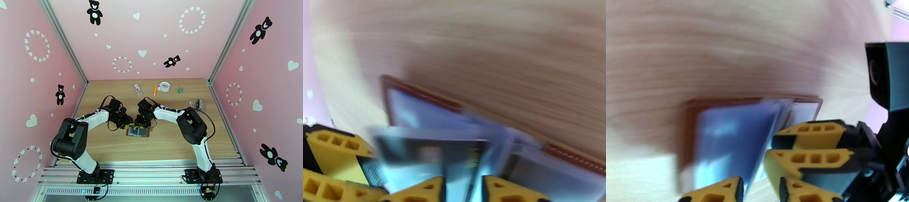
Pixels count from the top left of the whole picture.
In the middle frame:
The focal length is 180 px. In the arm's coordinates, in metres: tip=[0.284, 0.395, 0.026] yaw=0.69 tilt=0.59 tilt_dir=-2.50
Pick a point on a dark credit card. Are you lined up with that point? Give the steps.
Dark credit card: at (426, 154)
Where the gripper would land: (467, 180)
Error right in the image ~ -0.017 m
Error up in the image ~ 0.022 m
Image right, in the arm's axes = (cos(yaw), sin(yaw)) = (cos(0.69), sin(0.69)) = (0.771, 0.637)
Image up, in the arm's axes = (-sin(yaw), cos(yaw)) = (-0.637, 0.771)
Move = error right * image right + error up * image up = -0.017 * (0.771, 0.637) + 0.022 * (-0.637, 0.771) = (-0.027, 0.006) m
New position = tip + move = (0.284, 0.395) + (-0.027, 0.006) = (0.257, 0.401) m
Distance to move = sqrt((-0.027)**2 + 0.006**2) = 0.028 m
Lined up (within 0.02 m)? 0.028 >= 0.02, so no
